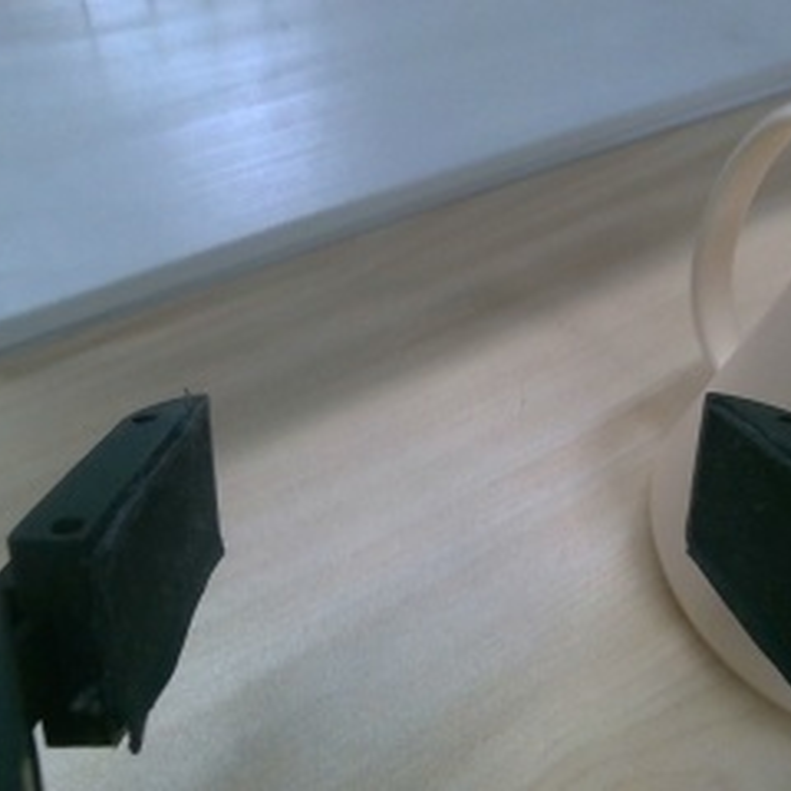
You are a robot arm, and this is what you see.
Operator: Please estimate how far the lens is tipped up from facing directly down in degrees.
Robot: 37
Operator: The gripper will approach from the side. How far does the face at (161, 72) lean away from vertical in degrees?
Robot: 89
